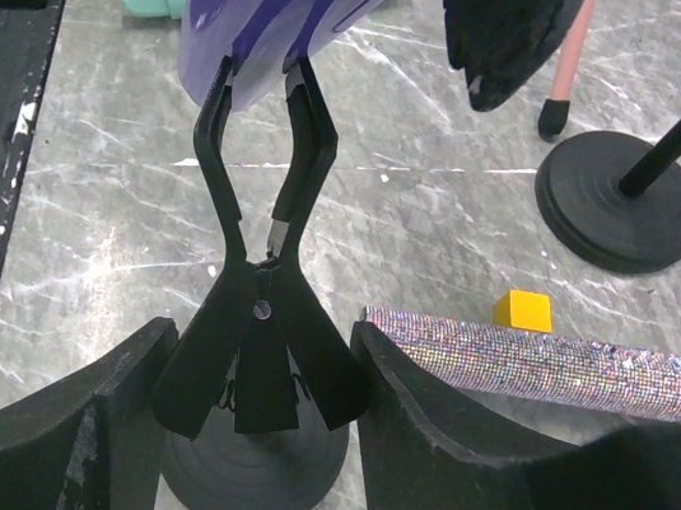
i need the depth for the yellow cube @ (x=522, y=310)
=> Depth: 0.344 m.
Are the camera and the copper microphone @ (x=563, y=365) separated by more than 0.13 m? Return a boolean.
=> True
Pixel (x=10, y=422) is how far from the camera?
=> About 0.075 m.
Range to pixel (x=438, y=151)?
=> Looks like 0.427 m.
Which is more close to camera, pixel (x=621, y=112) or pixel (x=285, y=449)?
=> Pixel (x=285, y=449) is in front.
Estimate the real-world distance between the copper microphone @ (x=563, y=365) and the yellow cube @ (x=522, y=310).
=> It's about 0.041 m.
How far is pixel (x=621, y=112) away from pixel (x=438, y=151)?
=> I get 0.165 m.
